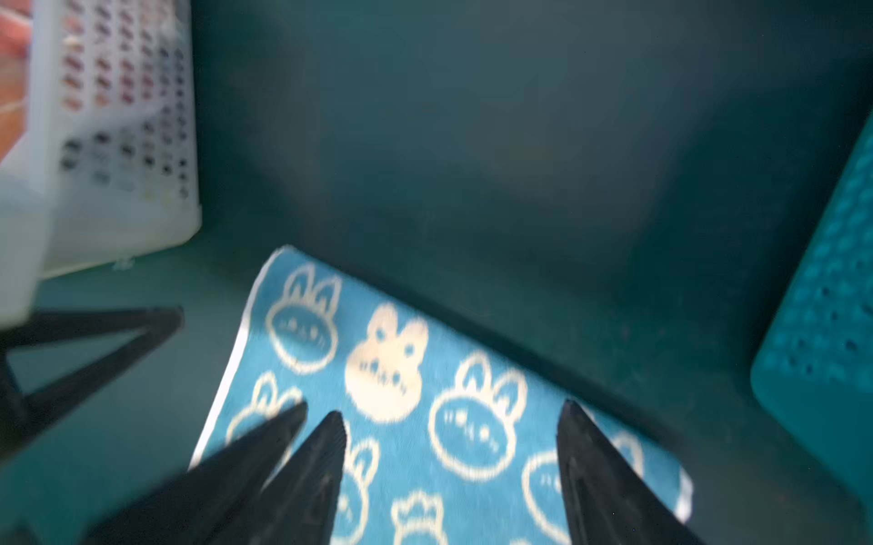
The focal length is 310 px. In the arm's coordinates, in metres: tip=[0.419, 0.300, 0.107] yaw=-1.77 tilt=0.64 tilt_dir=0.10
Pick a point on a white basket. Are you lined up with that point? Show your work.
White basket: pixel (110, 180)
Spot straight below the gripper: (465, 371)
Offset right in the image ≈ -0.194 m
Offset up in the image ≈ 0.101 m
Image right, in the arm's axes = (cos(yaw), sin(yaw)) = (cos(-1.77), sin(-1.77)) = (-0.198, -0.980)
Image up, in the arm's axes = (-sin(yaw), cos(yaw)) = (0.980, -0.198)
Move = offset right × image right + offset up × image up = -0.194 × (-0.198, -0.980) + 0.101 × (0.980, -0.198) = (0.137, 0.170) m
Target = tip + move = (0.419, 0.300) + (0.137, 0.170) = (0.556, 0.470) m
Distance to move = √(0.137² + 0.170²) = 0.218 m
Lined up (within 0.02 m)? 0.218 ≥ 0.02, so no
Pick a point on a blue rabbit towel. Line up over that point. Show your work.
Blue rabbit towel: pixel (450, 472)
Spot straight below the gripper: (465, 371)
Offset right in the image ≈ -0.010 m
Offset up in the image ≈ -0.055 m
Image right, in the arm's axes = (cos(yaw), sin(yaw)) = (cos(-1.77), sin(-1.77)) = (-0.198, -0.980)
Image up, in the arm's axes = (-sin(yaw), cos(yaw)) = (0.980, -0.198)
Move = offset right × image right + offset up × image up = -0.010 × (-0.198, -0.980) + (-0.055) × (0.980, -0.198) = (-0.052, 0.021) m
Target = tip + move = (0.419, 0.300) + (-0.052, 0.021) = (0.367, 0.321) m
Distance to move = √((-0.052)² + 0.021²) = 0.056 m
Lined up before moving (within 0.02 m)? 0.056 ≥ 0.02, so no
